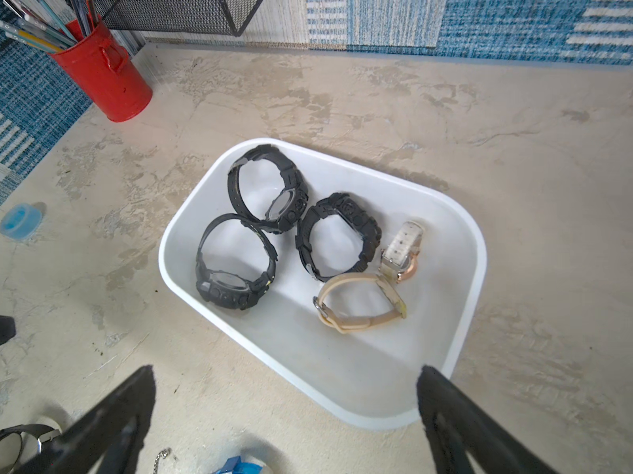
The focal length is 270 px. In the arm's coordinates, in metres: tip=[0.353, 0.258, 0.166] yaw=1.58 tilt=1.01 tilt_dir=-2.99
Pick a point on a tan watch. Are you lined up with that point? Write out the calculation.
Tan watch: pixel (345, 324)
Going straight down, the gripper lands at: (319, 394)
Gap right in the picture ≈ 0.018 m
Gap up in the picture ≈ 0.051 m
Picture right, in the arm's axes = (cos(yaw), sin(yaw)) = (cos(1.58), sin(1.58)) = (-0.009, 1.000)
Picture up, in the arm's axes = (-sin(yaw), cos(yaw)) = (-1.000, -0.009)
Move = gap right × picture right + gap up × picture up = 0.018 × (-0.009, 1.000) + 0.051 × (-1.000, -0.009) = (-0.051, 0.018) m
Target = tip + move = (0.353, 0.258) + (-0.051, 0.018) = (0.302, 0.276) m
Distance to move = √((-0.051)² + 0.018²) = 0.054 m
Lined up (within 0.02 m)? 0.054 ≥ 0.02, so no
